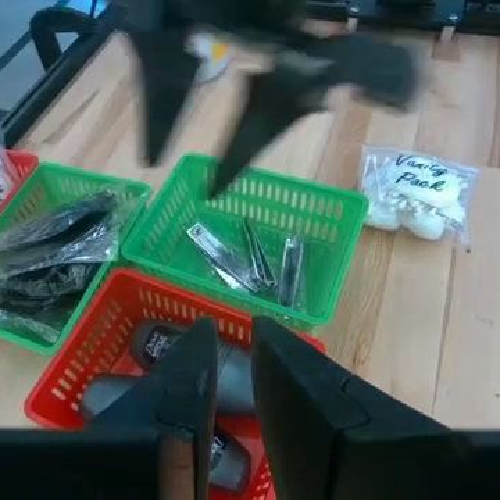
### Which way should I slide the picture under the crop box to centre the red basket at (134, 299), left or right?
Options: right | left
right

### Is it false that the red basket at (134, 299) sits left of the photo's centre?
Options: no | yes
no

